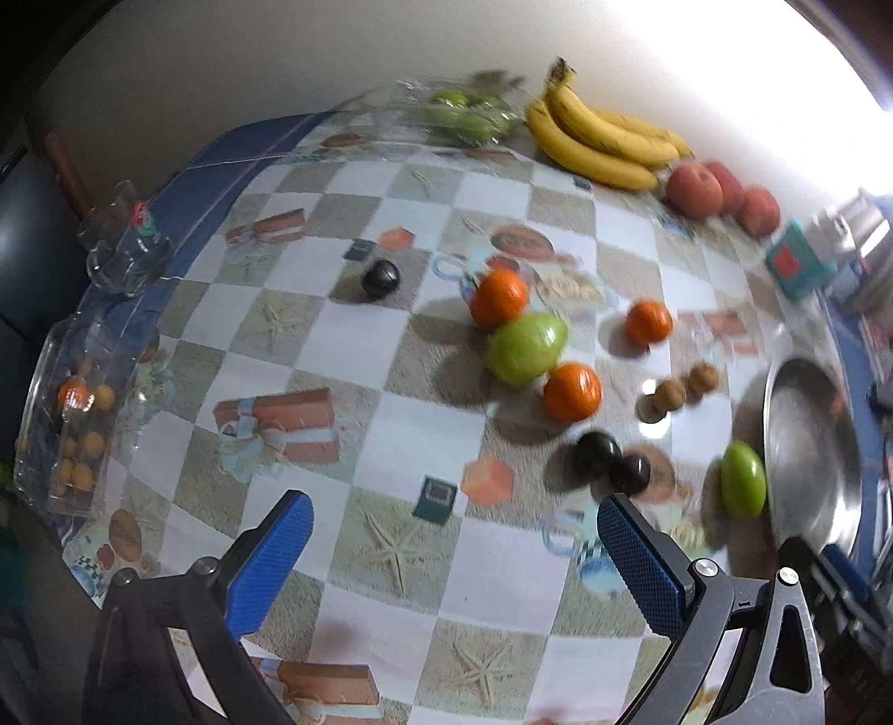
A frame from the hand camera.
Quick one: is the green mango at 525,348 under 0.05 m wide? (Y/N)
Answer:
Y
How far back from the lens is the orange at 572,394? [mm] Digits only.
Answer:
205
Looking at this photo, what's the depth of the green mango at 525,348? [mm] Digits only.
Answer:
211
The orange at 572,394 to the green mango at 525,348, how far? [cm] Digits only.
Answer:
4.1
